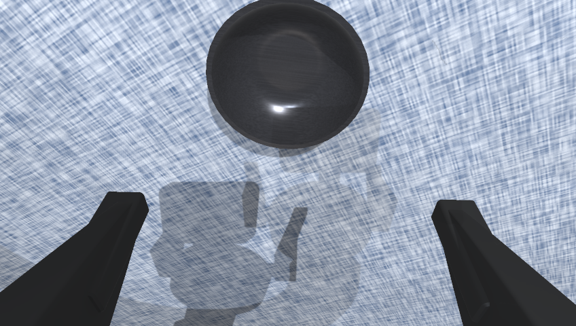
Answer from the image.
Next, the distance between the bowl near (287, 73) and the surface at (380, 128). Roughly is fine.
approximately 75 mm
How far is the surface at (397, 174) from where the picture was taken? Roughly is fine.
approximately 259 mm
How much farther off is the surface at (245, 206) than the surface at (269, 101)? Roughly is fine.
approximately 69 mm
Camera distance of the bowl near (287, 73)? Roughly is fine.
approximately 209 mm
